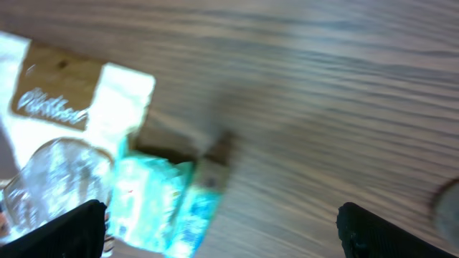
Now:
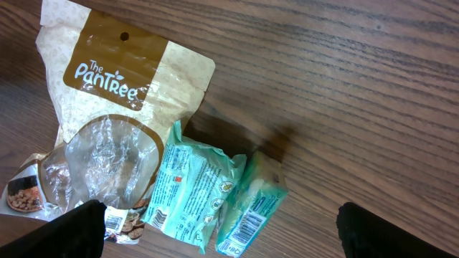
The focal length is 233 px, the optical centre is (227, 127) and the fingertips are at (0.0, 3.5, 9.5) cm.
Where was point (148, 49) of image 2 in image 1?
[87, 73]
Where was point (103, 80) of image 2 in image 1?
[49, 106]
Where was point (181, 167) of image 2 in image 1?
[131, 180]
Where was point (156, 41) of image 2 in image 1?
[94, 64]
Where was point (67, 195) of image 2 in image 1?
[32, 216]
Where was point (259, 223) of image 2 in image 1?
[201, 226]
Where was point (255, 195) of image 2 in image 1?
[192, 200]
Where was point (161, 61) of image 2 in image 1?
[100, 82]
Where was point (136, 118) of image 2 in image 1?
[84, 138]
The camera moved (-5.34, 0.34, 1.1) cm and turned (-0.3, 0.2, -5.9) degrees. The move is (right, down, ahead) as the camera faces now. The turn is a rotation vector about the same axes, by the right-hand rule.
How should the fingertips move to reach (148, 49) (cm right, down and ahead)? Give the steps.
Same point in image 1: (87, 73)
Lens distortion: small
With the camera's turn undone = (87, 73) rotated by (0.3, -0.2, 5.9) degrees = (92, 57)
Parallax in x = 92 - 148 = -56 px
Pixels from centre = 92 - 227 = -135 px
Depth = (focal length · move right - pixels from centre · move ahead) / parallax = (233 · (-5.34) - (-135) · 1.1) / (-56) = (-1244.22 - (-148.5)) / (-56) = -1095.72 / (-56) = 19.6 cm
Right of the camera = (x - centre x) · depth / focal length = (148 - 227) · 19.6 / 233 = -6.6 cm
Down from the camera = (y - centre y) · depth / focal length = (49 - 127) · 19.6 / 233 = -6.6 cm
From the fingertips = (right, down, depth) - fingertips = (-6.6, -6.6, 19.6) - (0.0, 3.5, 9.5) = (-6.6, -10.1, 10.1) cm
Between the fingers? no
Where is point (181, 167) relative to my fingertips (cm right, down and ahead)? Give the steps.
Same point in image 1: (131, 180)
Lens distortion: small
With the camera's turn undone = (131, 180) rotated by (0.3, -0.2, 5.9) degrees = (125, 169)
Parallax in x = 125 - 181 = -56 px
Pixels from centre = 125 - 227 = -102 px
Depth = (focal length · move right - pixels from centre · move ahead) / parallax = (233 · (-5.34) - (-102) · 1.1) / (-56) = (-1244.22 - (-112.2)) / (-56) = -1132.02 / (-56) = 20.2 cm
Right of the camera = (x - centre x) · depth / focal length = (181 - 227) · 20.2 / 233 = -4.0 cm
Down from the camera = (y - centre y) · depth / focal length = (167 - 127) · 20.2 / 233 = 3.5 cm
From the fingertips = (right, down, depth) - fingertips = (-4.0, 3.5, 20.2) - (0.0, 3.5, 9.5) = (-4.0, 0.0, 10.7) cm
Between the fingers? no
